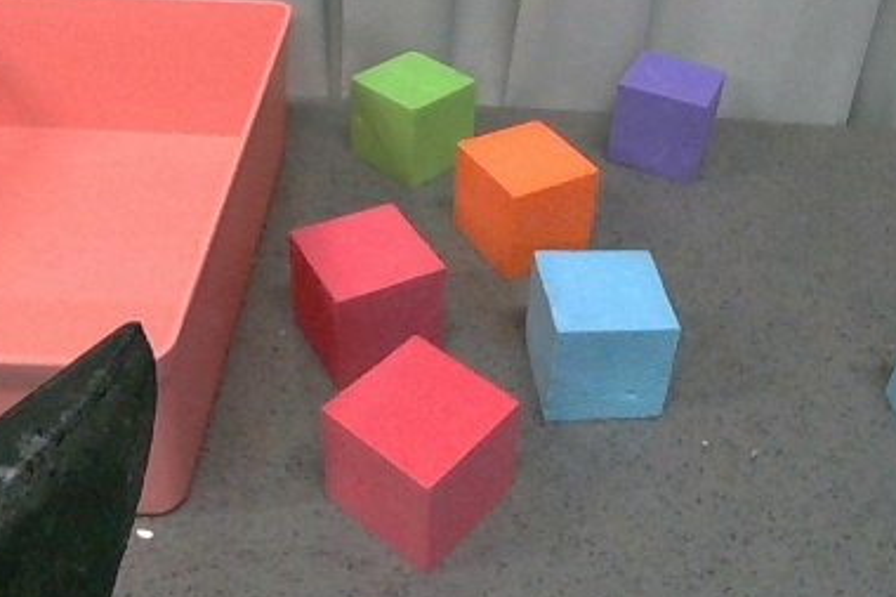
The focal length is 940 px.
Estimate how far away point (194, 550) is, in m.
0.391
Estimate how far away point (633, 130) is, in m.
0.650
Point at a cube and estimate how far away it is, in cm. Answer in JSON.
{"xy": [420, 435], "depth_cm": 37.7}
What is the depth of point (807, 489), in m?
0.436
